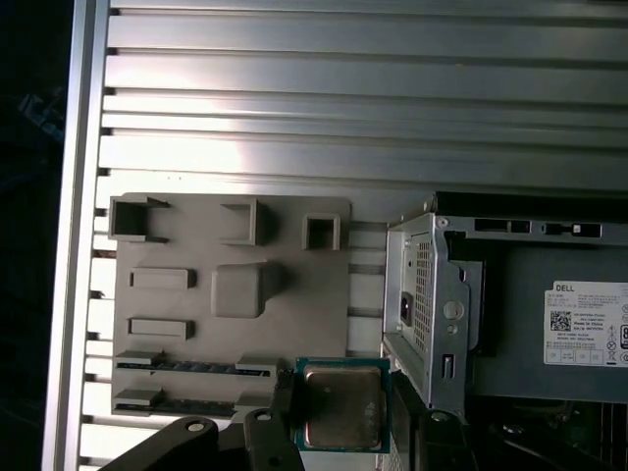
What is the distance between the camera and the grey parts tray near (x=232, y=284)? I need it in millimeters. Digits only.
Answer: 218
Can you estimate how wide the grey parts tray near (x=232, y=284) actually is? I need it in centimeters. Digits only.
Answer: 21.8
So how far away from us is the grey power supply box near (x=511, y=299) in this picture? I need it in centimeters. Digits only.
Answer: 19.7
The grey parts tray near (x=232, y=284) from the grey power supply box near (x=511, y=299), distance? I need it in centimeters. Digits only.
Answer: 14.8
